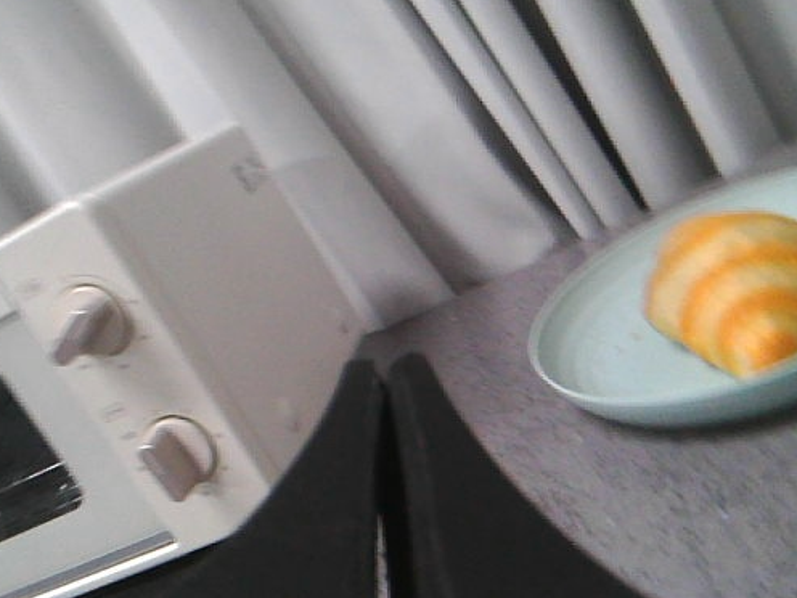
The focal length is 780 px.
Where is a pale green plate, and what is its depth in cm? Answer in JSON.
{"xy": [596, 372], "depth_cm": 40.7}
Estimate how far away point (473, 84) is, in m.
0.600
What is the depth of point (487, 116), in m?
0.622
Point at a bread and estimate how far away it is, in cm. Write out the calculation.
Position in the image: (741, 288)
Opposite edges: (710, 364), (771, 212)
Size in the image = √((771 − 710)² + (364 − 212)²) = 164 px
Actual size ≈ 7.6 cm
Distance = focal length × actual size / size in the image = 780 × 7.6 / 164 = 36.1 cm
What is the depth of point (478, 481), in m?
0.079
